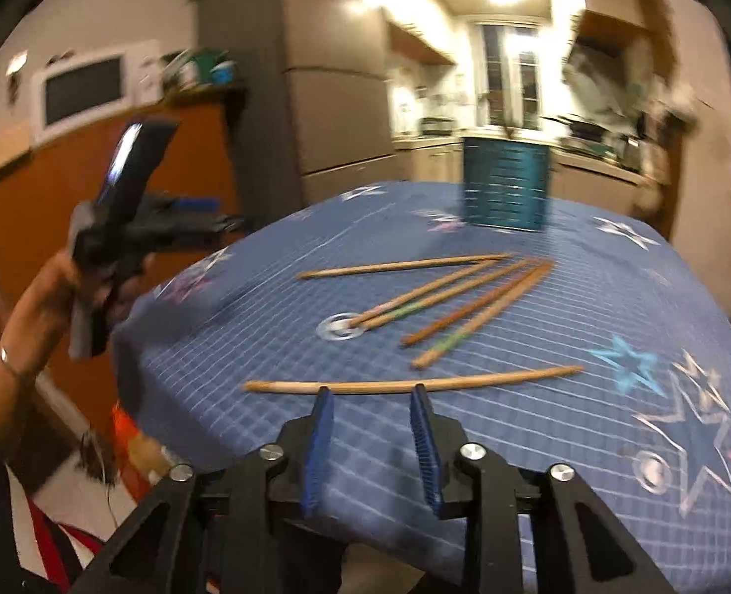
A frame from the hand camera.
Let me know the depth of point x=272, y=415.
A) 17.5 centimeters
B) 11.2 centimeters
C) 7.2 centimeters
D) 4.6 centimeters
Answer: A
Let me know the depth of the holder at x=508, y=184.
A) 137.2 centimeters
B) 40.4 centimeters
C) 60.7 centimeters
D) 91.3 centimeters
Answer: B
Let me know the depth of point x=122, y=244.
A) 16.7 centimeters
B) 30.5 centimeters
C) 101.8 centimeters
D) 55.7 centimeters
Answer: A
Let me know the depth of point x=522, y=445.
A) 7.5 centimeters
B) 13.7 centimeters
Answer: B
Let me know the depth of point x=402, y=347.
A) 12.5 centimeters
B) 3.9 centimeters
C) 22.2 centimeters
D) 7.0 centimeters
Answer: C
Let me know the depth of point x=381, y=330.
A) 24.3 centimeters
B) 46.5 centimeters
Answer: A
